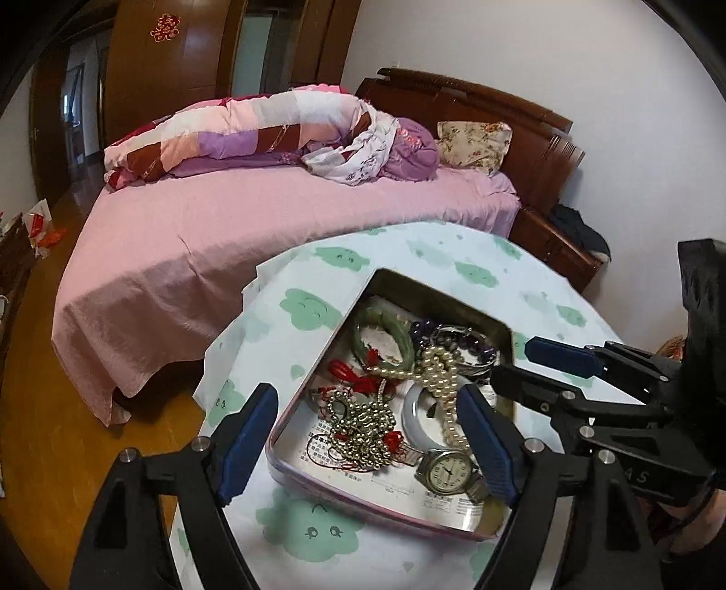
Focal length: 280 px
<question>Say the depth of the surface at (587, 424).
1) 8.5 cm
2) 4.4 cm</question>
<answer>1</answer>
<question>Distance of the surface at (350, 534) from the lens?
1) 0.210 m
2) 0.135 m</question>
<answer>2</answer>
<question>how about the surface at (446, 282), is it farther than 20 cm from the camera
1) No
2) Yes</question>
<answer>2</answer>
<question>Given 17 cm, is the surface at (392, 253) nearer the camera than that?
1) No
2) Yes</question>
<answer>1</answer>
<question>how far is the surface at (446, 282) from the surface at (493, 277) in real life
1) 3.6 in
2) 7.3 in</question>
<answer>1</answer>
